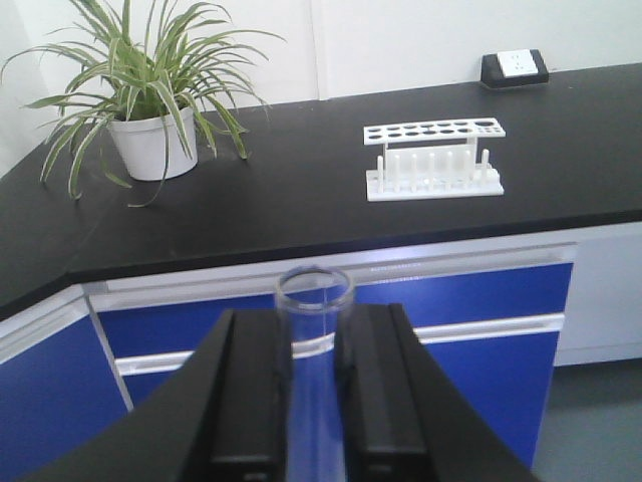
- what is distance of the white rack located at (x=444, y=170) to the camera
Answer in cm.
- roughly 84.1 centimetres
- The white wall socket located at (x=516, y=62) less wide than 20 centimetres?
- yes
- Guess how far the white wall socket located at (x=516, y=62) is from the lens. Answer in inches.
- roughly 50.9 inches
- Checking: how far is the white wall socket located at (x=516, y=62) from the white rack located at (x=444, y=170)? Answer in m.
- roughly 0.633 metres
